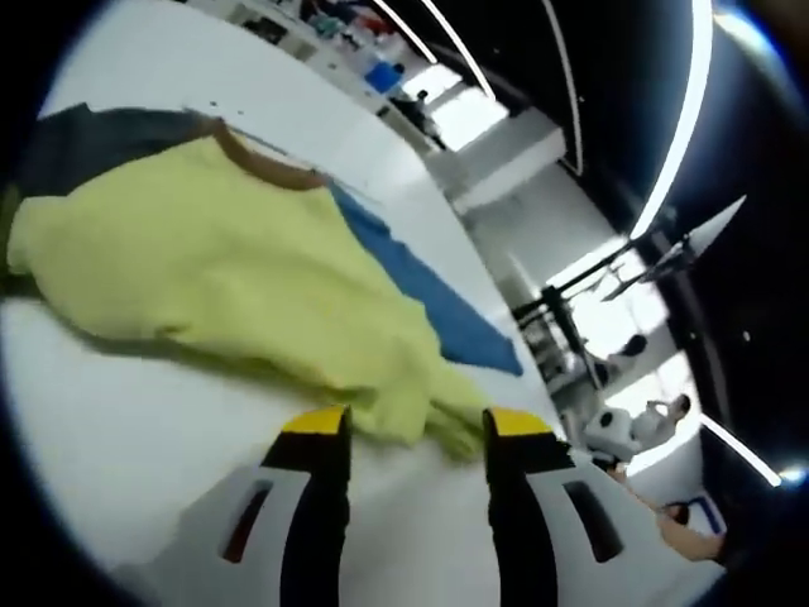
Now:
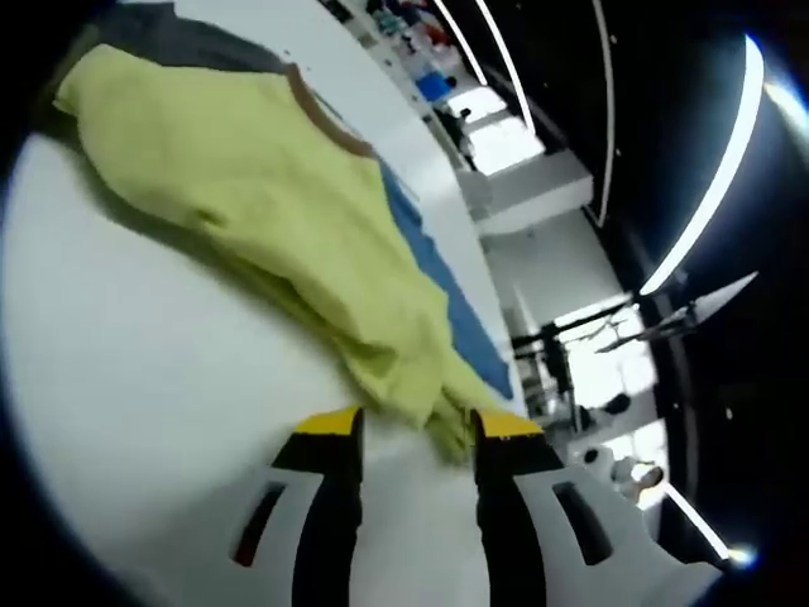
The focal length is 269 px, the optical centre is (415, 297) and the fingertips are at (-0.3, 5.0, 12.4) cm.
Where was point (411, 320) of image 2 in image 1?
[389, 349]
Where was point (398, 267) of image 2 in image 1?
[367, 298]
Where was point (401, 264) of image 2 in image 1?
[369, 294]
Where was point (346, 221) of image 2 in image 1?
[303, 271]
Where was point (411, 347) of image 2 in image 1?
[393, 375]
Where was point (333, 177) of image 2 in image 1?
[281, 228]
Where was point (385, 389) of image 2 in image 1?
[373, 422]
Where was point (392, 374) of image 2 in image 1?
[378, 407]
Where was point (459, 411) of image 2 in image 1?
[457, 419]
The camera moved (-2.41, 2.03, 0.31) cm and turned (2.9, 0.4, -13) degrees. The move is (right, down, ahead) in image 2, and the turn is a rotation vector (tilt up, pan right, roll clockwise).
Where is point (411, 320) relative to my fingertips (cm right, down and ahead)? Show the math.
In image 1: (389, 349)
Lens distortion: small
With the camera's turn undone = (389, 349) rotated by (-2.9, -0.4, 13) degrees = (374, 356)
Shift in x = 374 − 411 = -37 px
Pixels from centre = 374 − 415 = -41 px
Depth = (focal length × move right − pixels from centre × move ahead) ÷ shift = (269 × (-2.41) − (-41) × 0.31) ÷ (-37) = (-648.29 − (-12.71)) ÷ (-37) = -635.58 ÷ (-37) = 17.2 cm
Right of the camera = (x − centre x) × depth ÷ focal length = (411 − 415) × 17.2 ÷ 269 = -0.3 cm
Down from the camera = (y − centre y) × depth ÷ focal length = (320 − 297) × 17.2 ÷ 269 = 1.5 cm
From the fingertips = (right, down, depth) − fingertips = (-0.3, 1.5, 17.2) − (-0.3, 5.0, 12.4) = (0.0, -3.5, 4.8) cm
If I closed now, would that point be between the fingertips? no
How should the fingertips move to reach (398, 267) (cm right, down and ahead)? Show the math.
In image 1: (367, 298)
Lens distortion: small
With the camera's turn undone = (367, 298) rotated by (-2.9, -0.4, 13) degrees = (365, 300)
Shift in x = 365 − 398 = -33 px
Pixels from centre = 365 − 415 = -50 px
Depth = (focal length × move right − pixels from centre × move ahead) ÷ shift = (269 × (-2.41) − (-50) × 0.31) ÷ (-33) = (-648.29 − (-15.5)) ÷ (-33) = -632.79 ÷ (-33) = 19.2 cm
Right of the camera = (x − centre x) × depth ÷ focal length = (398 − 415) × 19.2 ÷ 269 = -1.2 cm
Down from the camera = (y − centre y) × depth ÷ focal length = (267 − 297) × 19.2 ÷ 269 = -2.1 cm
From the fingertips = (right, down, depth) − fingertips = (-1.2, -2.1, 19.2) − (-0.3, 5.0, 12.4) = (-0.9, -7.1, 6.8) cm
If I closed now, would that point be between the fingertips? no
